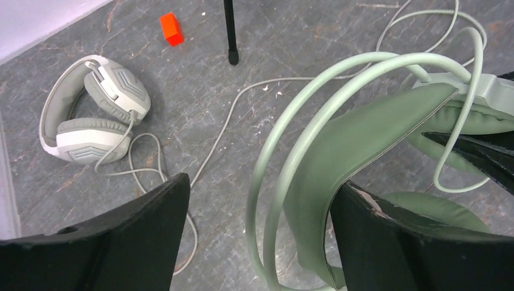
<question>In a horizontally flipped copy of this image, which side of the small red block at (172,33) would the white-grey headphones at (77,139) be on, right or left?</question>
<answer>Right.</answer>
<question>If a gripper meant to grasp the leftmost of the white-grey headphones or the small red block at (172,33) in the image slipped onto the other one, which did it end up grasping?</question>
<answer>The small red block.</answer>
